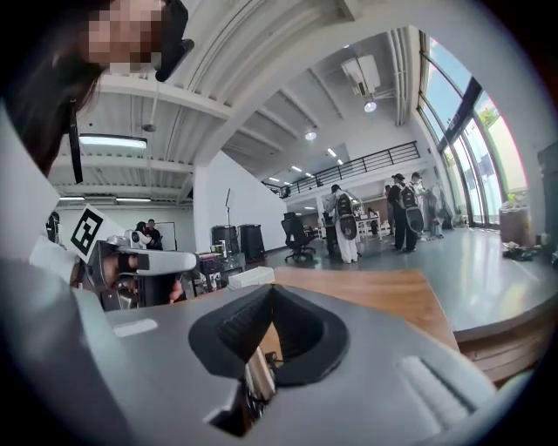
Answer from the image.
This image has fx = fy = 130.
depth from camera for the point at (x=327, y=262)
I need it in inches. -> 100.0 inches.
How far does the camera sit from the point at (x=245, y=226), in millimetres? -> 3603 millimetres.
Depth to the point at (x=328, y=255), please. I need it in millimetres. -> 3104 millimetres.
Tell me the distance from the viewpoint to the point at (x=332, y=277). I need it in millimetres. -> 717 millimetres.
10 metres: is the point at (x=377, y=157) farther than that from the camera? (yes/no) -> No.
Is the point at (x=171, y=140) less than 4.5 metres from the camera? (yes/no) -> Yes.
